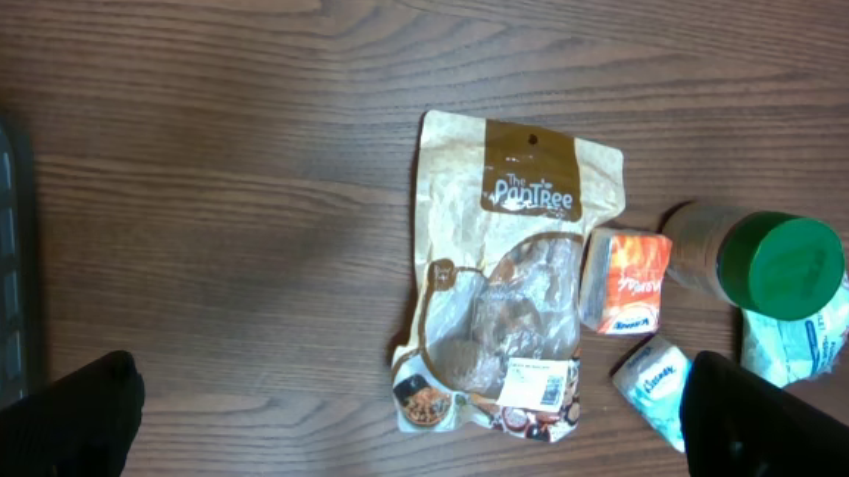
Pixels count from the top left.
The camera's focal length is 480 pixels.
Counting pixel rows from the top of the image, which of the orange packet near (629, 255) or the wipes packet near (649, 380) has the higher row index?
the wipes packet
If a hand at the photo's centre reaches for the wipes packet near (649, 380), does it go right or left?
right
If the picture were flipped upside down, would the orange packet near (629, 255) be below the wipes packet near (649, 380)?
yes
